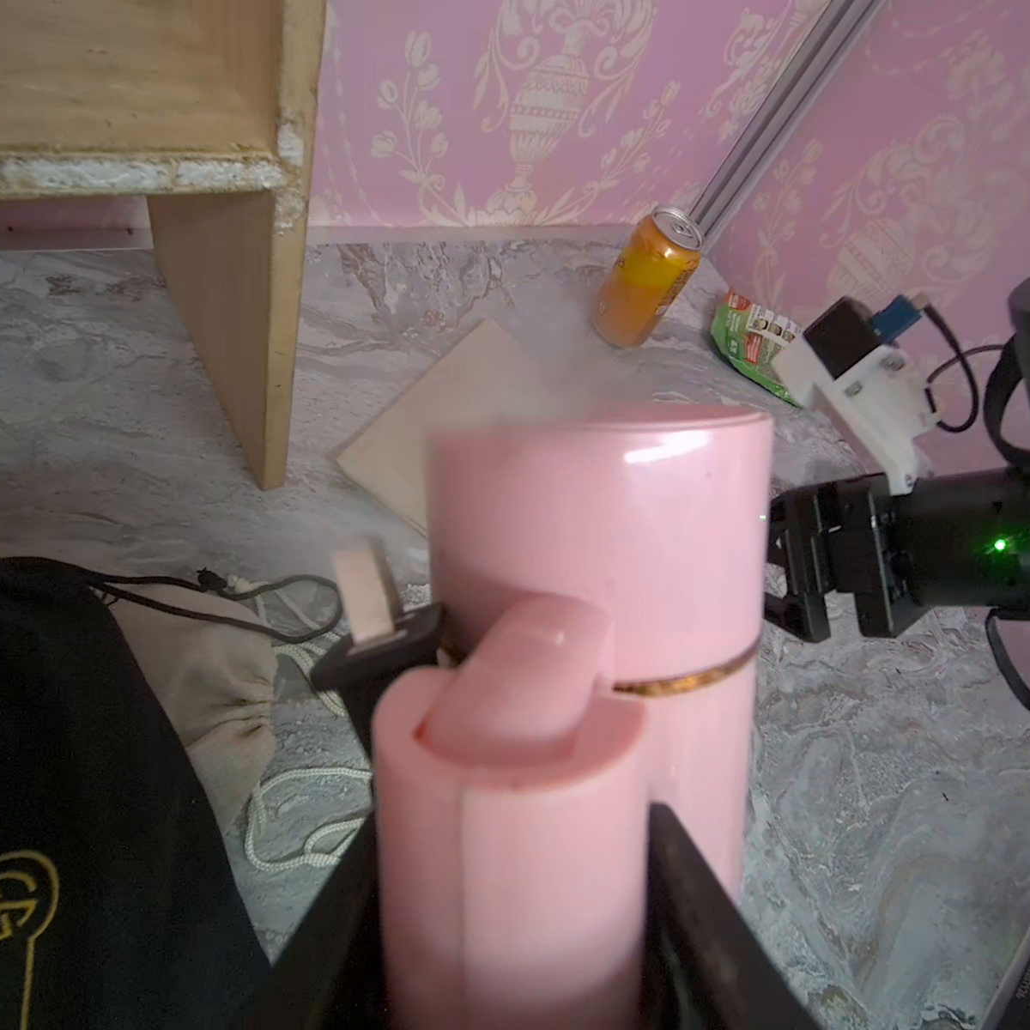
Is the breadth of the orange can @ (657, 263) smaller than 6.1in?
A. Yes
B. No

A

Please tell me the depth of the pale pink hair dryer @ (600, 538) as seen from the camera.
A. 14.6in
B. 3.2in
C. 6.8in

B

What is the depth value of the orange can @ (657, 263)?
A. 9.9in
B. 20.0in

B

